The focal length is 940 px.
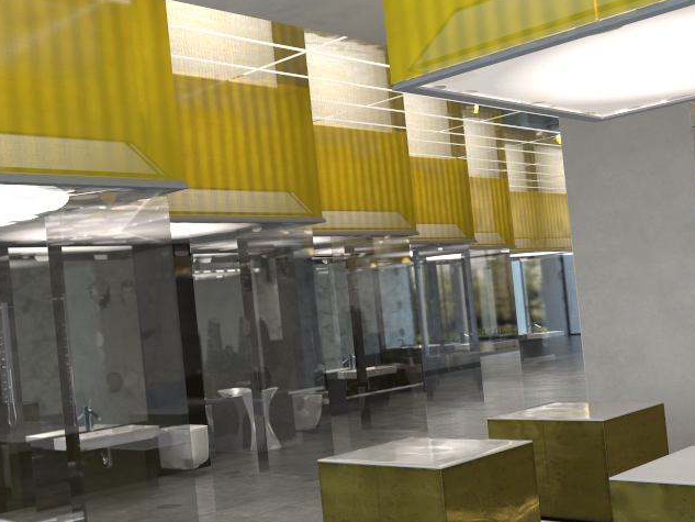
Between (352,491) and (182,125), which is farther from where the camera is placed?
(182,125)

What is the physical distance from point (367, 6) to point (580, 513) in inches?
222

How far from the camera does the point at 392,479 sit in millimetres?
8235

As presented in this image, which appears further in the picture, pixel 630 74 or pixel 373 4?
pixel 373 4

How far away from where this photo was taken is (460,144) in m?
21.9

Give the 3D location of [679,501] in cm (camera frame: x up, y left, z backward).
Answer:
(-163, -215, -688)

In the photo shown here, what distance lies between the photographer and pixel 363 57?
13.3m

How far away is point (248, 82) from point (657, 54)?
6.98m

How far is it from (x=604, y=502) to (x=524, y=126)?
38.0 feet

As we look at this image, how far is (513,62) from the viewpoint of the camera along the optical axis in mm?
7209

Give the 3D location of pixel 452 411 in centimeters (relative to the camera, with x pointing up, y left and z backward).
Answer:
(-343, -228, -2225)

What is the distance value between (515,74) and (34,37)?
401cm

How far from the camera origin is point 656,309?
13196 mm

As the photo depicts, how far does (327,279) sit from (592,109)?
46.0 feet

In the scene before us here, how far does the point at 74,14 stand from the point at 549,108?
173 inches

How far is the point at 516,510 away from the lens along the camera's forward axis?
882cm

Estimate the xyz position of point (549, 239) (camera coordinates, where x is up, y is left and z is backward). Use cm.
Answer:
(69, -657, -3424)

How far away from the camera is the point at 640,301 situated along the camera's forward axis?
43.7 feet

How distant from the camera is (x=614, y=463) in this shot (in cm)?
1043

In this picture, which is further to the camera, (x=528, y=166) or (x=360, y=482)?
(x=528, y=166)

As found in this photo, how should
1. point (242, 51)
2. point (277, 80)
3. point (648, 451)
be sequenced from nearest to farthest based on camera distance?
point (648, 451) → point (242, 51) → point (277, 80)

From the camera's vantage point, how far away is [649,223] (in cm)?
1324

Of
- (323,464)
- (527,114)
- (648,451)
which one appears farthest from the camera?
(527,114)
